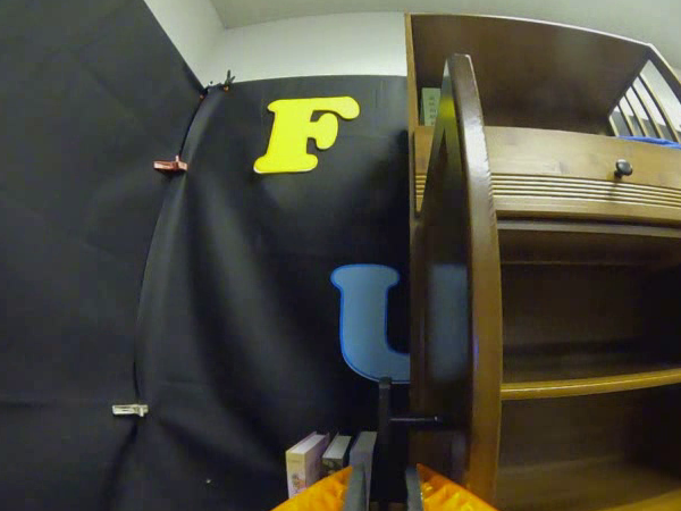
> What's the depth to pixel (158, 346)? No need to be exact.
About 0.80 m.
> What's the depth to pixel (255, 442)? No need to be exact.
About 0.76 m.
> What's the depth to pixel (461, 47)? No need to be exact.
About 0.69 m.
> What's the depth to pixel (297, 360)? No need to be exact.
About 0.83 m.
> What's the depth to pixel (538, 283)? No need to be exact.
About 0.68 m.
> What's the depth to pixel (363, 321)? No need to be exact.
About 0.85 m.
